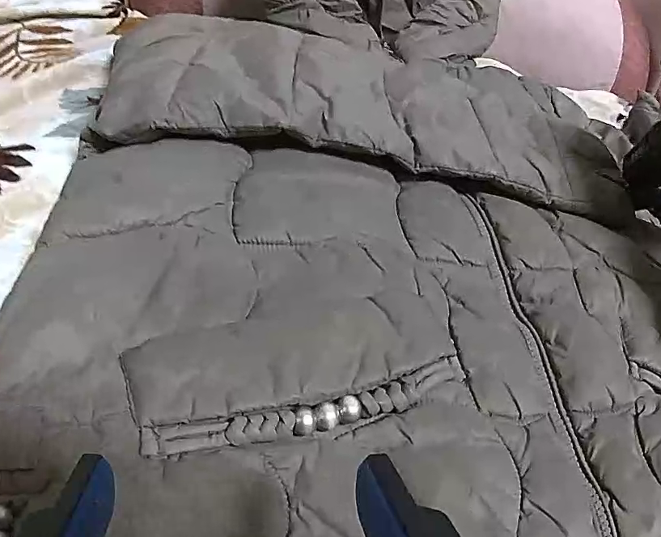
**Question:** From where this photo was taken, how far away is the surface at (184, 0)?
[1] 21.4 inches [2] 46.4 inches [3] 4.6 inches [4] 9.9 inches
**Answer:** [1]

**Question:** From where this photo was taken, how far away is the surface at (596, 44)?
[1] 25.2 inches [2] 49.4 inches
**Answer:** [1]

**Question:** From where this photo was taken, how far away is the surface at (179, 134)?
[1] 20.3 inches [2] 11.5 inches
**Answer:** [2]

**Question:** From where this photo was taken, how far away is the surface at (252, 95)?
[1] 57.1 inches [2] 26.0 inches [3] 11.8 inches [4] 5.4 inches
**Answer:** [3]

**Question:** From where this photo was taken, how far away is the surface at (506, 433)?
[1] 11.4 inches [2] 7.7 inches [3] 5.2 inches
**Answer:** [2]

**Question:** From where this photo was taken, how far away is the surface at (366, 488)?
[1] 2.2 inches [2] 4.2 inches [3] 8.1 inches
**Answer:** [2]

